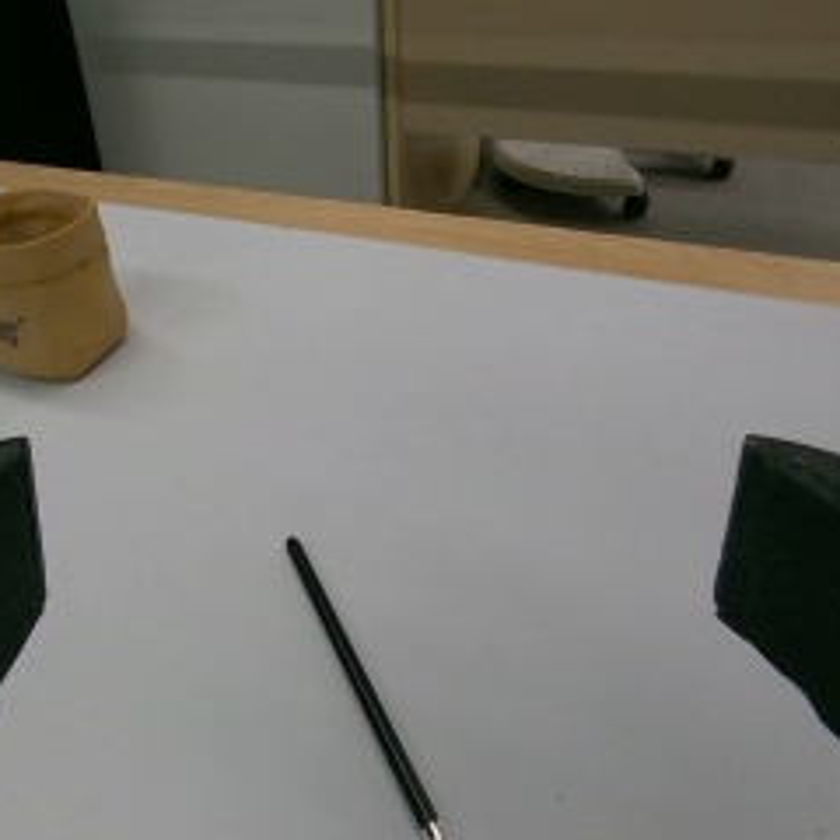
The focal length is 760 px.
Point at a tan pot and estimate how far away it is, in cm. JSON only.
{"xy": [40, 306], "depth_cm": 36.0}
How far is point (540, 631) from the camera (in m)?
0.25
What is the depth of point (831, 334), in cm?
36.5
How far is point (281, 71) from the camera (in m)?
1.52
